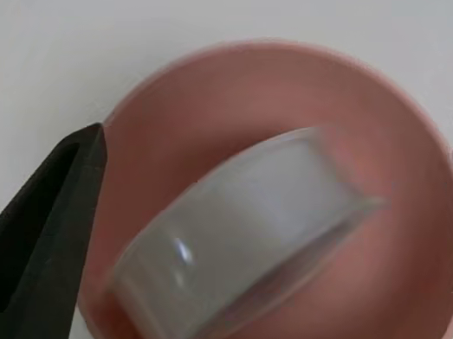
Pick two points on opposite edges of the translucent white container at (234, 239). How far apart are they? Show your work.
Physical size ≈ 9.2 cm
Opposite edges: (136, 326), (336, 162)
Size in the image = √((336 - 136)² + (326 - 162)²) = 259 px
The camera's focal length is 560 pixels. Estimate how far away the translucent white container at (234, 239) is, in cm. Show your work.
Depth = focal length · physical size / size in the image = 560 · 9.2 / 259 = 19.9 cm
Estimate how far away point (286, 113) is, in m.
0.255
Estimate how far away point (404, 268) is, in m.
0.247
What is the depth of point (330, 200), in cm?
19.2
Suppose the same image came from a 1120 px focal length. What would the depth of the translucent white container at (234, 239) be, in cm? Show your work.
Depth = focal length · physical size / size in the image = 1120 · 9.2 / 259 = 39.8 cm
